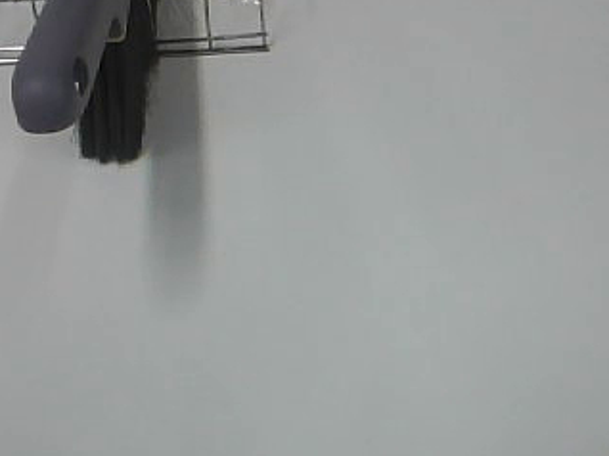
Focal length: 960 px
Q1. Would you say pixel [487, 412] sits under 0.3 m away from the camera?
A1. Nope

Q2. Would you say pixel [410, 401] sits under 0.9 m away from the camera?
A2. Yep

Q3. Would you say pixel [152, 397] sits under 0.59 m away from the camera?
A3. Yep

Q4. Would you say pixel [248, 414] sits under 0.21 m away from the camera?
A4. Nope

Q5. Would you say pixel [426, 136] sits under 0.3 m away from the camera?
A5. Nope

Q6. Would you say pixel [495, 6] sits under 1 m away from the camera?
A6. Yep

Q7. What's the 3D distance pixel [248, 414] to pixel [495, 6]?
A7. Around 0.38 m

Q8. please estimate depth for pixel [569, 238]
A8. Around 0.52 m

